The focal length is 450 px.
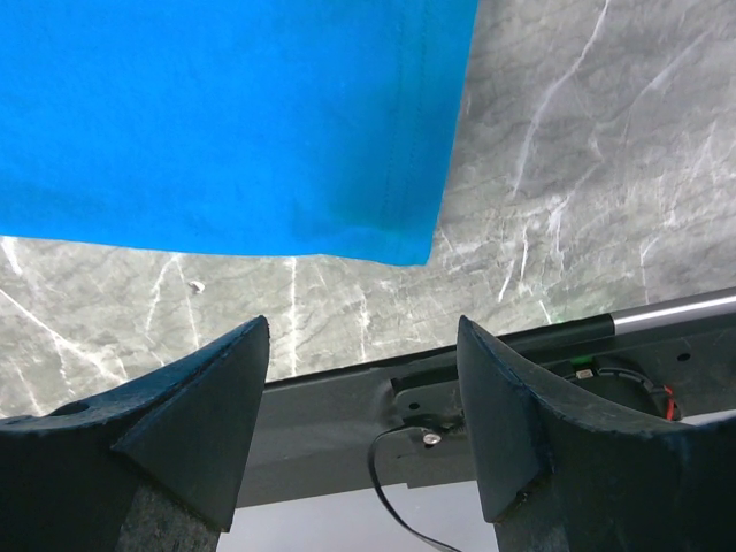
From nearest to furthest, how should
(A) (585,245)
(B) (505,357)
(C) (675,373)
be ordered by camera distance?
(B) (505,357), (A) (585,245), (C) (675,373)

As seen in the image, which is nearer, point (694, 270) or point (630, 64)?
point (630, 64)

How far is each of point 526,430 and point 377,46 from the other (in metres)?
0.129

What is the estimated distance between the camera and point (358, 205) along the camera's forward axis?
0.186 m

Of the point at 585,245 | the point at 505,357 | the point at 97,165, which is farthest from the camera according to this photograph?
the point at 585,245

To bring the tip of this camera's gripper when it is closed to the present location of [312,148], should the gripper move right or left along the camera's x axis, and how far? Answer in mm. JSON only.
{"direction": "left", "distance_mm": 19}

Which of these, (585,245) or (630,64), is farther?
(585,245)

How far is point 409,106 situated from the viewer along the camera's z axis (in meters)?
0.162

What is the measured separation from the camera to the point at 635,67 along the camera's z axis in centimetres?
15.6

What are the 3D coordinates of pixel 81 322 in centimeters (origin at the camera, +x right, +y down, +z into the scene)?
(-15.1, 2.5, 22.9)

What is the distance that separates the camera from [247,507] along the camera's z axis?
13.22 inches

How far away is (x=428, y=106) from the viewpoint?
0.532ft

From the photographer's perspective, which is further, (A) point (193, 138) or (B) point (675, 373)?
(B) point (675, 373)

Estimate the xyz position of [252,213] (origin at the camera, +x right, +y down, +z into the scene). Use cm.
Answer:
(-5.2, -2.5, 18.9)

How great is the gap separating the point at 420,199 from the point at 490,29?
2.57 inches

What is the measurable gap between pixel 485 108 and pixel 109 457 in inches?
6.08

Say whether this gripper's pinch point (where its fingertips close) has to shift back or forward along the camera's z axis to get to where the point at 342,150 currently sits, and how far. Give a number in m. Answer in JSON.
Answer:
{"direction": "forward", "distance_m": 0.023}

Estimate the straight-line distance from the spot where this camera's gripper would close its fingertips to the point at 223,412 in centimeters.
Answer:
5.4

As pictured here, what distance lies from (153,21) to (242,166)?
54 mm

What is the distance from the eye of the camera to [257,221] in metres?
0.191

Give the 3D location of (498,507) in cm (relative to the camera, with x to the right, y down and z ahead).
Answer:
(2.7, 5.1, 9.8)

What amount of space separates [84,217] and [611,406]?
0.205 metres

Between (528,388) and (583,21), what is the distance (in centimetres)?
12.7

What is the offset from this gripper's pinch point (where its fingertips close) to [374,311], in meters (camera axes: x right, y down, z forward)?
(0.004, 0.000, 0.075)

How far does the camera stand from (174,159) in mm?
175

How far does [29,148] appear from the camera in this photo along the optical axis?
0.172 meters

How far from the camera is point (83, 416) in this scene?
7.0 cm
